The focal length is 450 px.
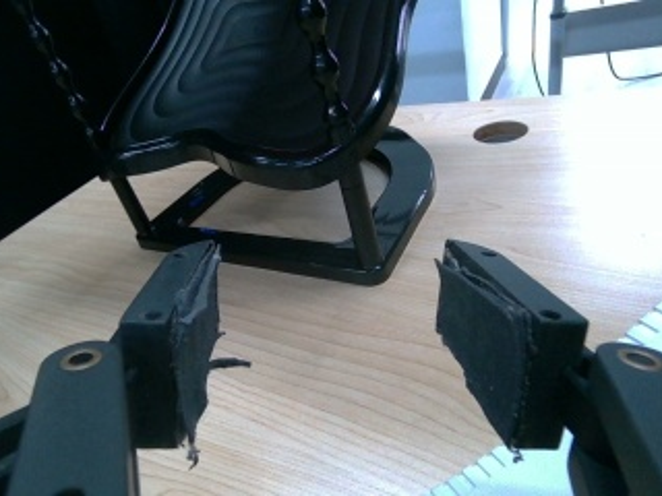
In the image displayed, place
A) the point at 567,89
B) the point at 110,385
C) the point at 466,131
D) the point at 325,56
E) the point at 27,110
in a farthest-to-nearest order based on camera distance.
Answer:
the point at 567,89 → the point at 27,110 → the point at 466,131 → the point at 325,56 → the point at 110,385

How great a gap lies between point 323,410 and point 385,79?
0.645 feet

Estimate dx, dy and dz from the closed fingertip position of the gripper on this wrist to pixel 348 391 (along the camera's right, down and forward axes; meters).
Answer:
(0.011, 0.075, 0.143)

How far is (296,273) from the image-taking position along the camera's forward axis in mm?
349

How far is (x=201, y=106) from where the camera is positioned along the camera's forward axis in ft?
1.14

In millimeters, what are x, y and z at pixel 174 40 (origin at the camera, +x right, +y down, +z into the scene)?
(-149, -199, 416)

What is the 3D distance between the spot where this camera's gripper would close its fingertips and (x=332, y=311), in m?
0.20

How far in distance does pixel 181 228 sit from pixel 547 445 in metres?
0.40

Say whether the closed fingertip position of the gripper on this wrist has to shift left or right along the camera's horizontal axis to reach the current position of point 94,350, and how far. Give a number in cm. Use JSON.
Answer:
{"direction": "left", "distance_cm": 3.5}

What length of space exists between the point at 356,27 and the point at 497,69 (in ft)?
7.05

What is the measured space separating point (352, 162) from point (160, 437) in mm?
214

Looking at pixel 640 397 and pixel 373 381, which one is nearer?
pixel 640 397

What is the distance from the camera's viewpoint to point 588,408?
6.9 cm

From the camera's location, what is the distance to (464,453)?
0.706 ft

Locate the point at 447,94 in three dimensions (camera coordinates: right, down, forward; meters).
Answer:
(0.448, -0.597, 1.782)

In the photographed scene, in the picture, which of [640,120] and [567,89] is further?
[567,89]

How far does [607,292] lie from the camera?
273 mm

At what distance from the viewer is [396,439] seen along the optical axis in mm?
227

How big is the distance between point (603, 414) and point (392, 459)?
0.571 feet

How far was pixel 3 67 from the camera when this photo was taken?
943 millimetres

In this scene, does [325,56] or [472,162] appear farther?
[472,162]

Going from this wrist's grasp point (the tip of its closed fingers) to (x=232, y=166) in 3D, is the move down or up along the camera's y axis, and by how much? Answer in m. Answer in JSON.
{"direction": "up", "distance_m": 0.061}

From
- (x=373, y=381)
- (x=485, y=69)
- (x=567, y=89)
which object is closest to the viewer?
(x=373, y=381)

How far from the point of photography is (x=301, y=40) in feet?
1.10

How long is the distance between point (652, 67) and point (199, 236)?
215.3 centimetres

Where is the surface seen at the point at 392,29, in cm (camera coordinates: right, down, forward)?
(3.9, -14.0, 29.2)

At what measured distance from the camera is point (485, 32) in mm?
1990
